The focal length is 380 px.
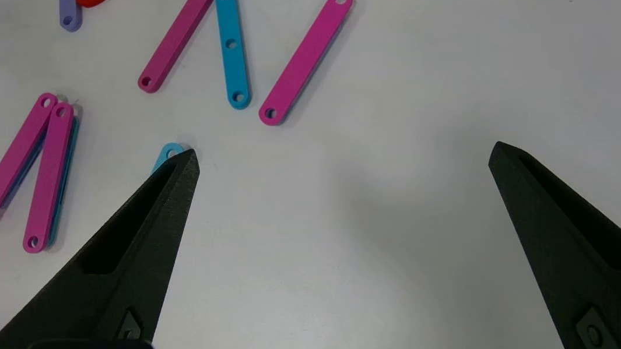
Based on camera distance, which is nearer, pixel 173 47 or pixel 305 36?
pixel 305 36

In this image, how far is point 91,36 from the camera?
1.179 feet

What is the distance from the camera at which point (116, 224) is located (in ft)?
0.292

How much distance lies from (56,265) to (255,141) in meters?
0.193

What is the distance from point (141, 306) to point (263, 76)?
0.859 feet

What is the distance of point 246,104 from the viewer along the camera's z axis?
12.41 inches

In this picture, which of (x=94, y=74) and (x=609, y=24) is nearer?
(x=609, y=24)

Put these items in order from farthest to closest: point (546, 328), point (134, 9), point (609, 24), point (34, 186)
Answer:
point (134, 9)
point (34, 186)
point (609, 24)
point (546, 328)

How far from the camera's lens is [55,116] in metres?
0.330

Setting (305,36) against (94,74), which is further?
(94,74)

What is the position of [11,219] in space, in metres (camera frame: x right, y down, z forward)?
(-0.258, 0.039, 0.329)

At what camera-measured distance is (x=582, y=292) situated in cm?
7.9

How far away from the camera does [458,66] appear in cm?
29.6

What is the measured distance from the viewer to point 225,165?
308 mm

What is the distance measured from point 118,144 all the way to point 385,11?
254 mm

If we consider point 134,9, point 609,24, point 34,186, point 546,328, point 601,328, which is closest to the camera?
point 601,328

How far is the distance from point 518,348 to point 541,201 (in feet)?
0.655

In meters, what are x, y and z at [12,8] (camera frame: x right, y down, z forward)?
(-0.301, -0.168, 0.384)

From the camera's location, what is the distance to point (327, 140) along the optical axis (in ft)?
0.980

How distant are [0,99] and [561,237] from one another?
1.488 feet

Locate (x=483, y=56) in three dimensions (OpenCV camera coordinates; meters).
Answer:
(0.136, -0.093, 0.295)

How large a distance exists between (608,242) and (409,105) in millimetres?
225

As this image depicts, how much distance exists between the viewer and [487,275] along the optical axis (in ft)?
0.844
